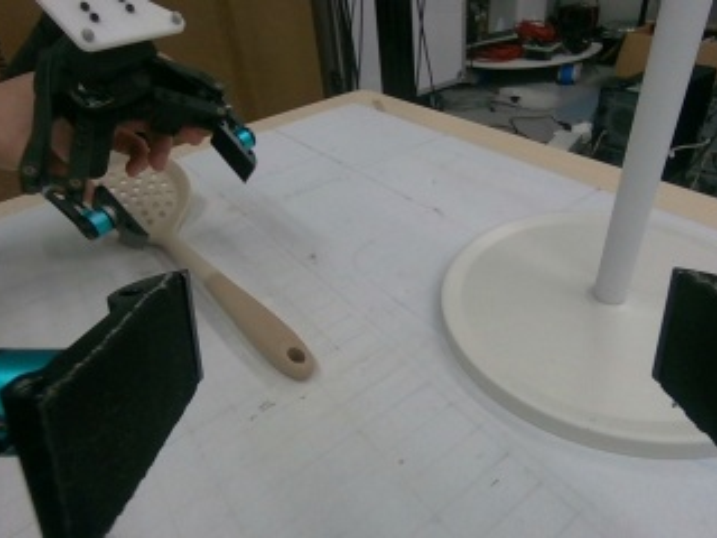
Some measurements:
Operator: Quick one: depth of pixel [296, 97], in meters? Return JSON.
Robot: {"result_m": 1.956}
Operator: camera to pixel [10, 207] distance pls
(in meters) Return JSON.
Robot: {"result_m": 0.532}
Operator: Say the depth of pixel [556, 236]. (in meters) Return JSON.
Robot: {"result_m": 0.353}
